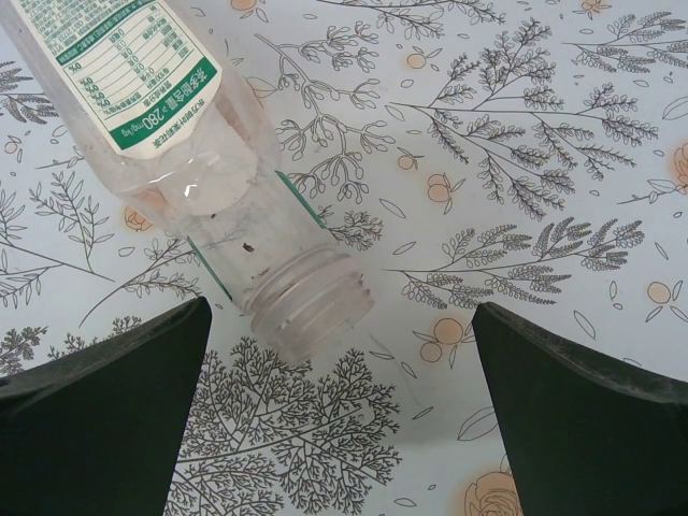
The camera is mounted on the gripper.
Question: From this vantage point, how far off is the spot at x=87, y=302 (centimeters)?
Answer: 17.4 centimeters.

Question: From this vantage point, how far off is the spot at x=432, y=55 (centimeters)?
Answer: 20.6 centimeters.

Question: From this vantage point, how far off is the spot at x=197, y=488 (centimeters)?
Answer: 15.6 centimeters.

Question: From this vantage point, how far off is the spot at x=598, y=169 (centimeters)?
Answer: 18.9 centimeters.

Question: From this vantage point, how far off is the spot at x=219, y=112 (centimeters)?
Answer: 13.6 centimeters.

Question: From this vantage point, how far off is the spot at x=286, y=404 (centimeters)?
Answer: 16.3 centimeters.

